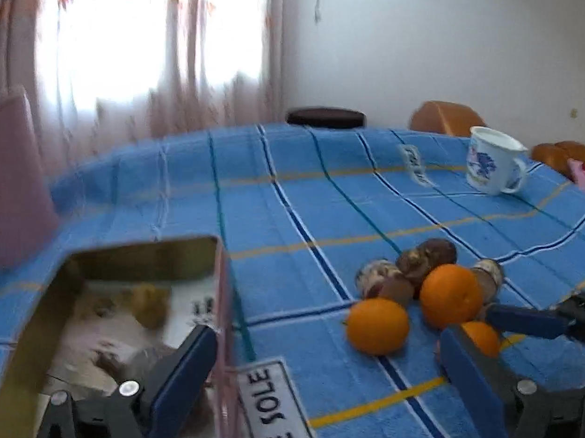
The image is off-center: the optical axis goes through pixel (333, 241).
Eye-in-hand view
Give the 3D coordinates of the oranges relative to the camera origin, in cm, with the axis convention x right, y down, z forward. 3.0, 4.5, 16.0
